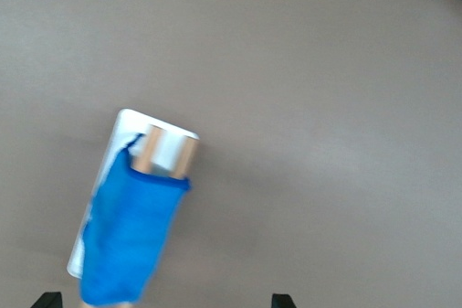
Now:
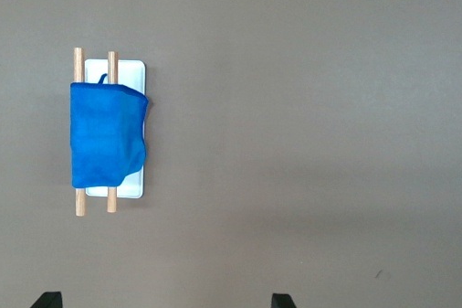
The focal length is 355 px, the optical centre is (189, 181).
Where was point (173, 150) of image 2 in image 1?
[193, 244]
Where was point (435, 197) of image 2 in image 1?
out of view
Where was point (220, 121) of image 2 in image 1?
[255, 226]
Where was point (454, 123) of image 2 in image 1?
[451, 281]
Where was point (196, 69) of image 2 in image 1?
[250, 162]
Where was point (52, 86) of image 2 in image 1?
[64, 125]
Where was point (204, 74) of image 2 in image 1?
[256, 171]
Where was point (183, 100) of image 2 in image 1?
[223, 191]
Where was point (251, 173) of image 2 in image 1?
[266, 287]
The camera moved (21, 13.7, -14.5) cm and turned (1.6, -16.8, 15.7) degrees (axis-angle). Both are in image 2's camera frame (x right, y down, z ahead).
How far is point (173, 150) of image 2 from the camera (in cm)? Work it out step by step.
Match in image 1: (193, 244)
Lens distortion: small
With the camera's turn undone = (193, 244) rotated by (-1.6, 16.8, -15.7) degrees = (319, 240)
Shift in x = 319 - 173 = 146 px
Pixels from centre = 319 - 189 = 130 px
Depth = (focal length · move right - pixels from centre · move ahead) / shift = (355 · 21 - 130 · (-14.5)) / 146 = (7455 - (-1885)) / 146 = 9340 / 146 = 64.0 cm
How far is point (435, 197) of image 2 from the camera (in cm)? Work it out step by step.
Match in image 1: out of view, so can't triangulate
Depth ≈ 63.0 cm
